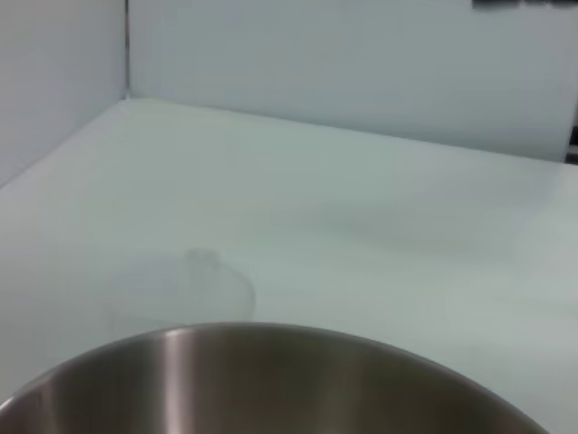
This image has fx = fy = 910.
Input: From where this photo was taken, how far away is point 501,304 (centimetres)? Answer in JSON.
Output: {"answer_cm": 57.0}
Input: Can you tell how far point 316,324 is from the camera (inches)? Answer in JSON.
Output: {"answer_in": 21.0}
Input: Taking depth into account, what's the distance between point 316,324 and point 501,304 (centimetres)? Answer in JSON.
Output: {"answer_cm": 11.9}
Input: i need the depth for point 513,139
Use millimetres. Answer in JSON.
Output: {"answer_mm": 784}
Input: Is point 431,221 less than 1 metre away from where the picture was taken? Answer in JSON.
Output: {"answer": true}
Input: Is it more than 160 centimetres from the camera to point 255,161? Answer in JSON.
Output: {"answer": false}
